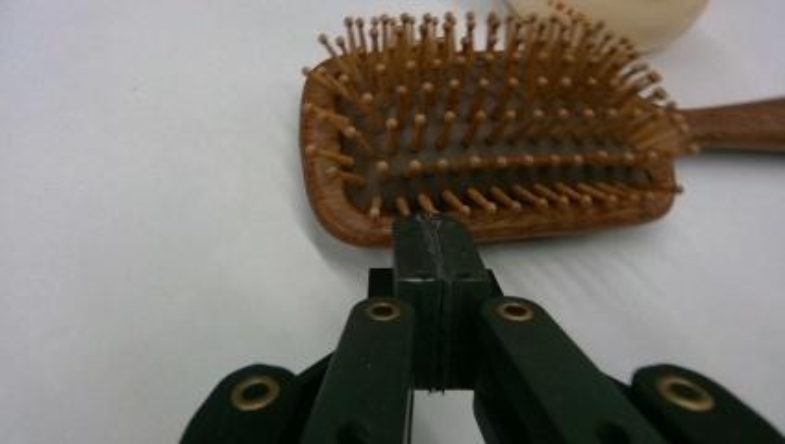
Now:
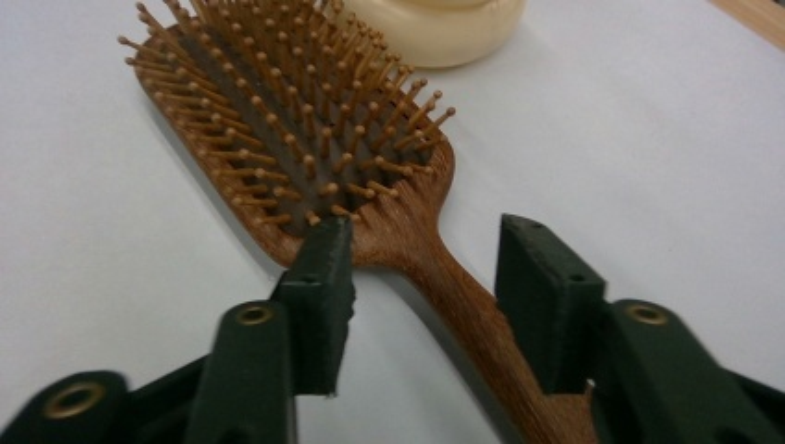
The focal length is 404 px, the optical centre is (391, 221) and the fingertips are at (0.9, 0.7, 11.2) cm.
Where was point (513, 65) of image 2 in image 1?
[689, 57]
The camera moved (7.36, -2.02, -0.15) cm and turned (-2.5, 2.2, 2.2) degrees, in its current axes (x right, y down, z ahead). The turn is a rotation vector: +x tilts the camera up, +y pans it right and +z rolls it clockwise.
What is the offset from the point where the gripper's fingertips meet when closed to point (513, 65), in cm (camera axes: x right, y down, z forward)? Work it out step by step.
Match in image 1: (689, 57)
Lens distortion: small
Without the rotation = (689, 57) rotated by (2.5, -2.2, -2.2) degrees = (664, 30)
Shift in x = 664 − 513 = 151 px
Pixels from centre = 664 − 391 = 273 px
Depth = (focal length × move right − pixels from centre × move ahead) ÷ shift = (404 × 7.36 − 273 × (-0.15)) ÷ 151 = (2973.44 − (-40.95)) ÷ 151 = 3014.39 ÷ 151 = 20.0 cm
Right of the camera = (x − centre x) × depth ÷ focal length = (513 − 391) × 20.0 ÷ 404 = 6.0 cm
Down from the camera = (y − centre y) × depth ÷ focal length = (65 − 221) × 20.0 ÷ 404 = -7.7 cm
Offset = (right, down, depth) − fingertips = (6.0, -7.7, 20.0) − (0.9, 0.7, 11.2) = (5.1, -8.4, 8.8) cm
Between the fingers? no
